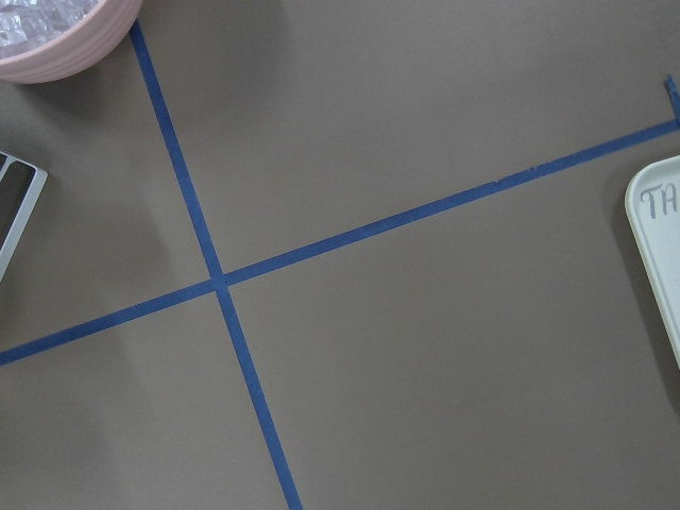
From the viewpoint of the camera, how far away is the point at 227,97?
1.295 ft

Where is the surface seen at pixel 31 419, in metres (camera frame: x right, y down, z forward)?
(-0.235, 0.122, 0.373)

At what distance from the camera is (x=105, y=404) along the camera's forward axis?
0.376 meters

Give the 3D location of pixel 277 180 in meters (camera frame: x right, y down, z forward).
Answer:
(-0.050, -0.062, 0.391)

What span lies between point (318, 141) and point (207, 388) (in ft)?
0.692

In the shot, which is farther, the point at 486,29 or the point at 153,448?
the point at 486,29

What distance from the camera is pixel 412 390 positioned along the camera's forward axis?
0.384 meters

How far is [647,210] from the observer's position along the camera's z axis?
0.397m

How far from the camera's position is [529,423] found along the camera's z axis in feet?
1.262

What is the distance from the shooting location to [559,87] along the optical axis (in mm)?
404

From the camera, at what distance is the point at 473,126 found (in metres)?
0.399

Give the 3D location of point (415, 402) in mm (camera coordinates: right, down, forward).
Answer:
(58, 112, 383)

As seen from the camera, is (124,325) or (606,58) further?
(606,58)

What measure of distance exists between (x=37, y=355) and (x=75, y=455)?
0.266ft

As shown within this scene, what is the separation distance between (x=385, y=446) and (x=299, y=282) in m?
0.143

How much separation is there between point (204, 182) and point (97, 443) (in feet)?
0.707

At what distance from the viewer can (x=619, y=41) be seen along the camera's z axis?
409 mm

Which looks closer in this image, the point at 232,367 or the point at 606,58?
the point at 232,367

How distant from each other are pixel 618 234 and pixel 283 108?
28.8 cm

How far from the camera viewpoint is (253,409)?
37.9 centimetres

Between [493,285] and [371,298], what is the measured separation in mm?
97
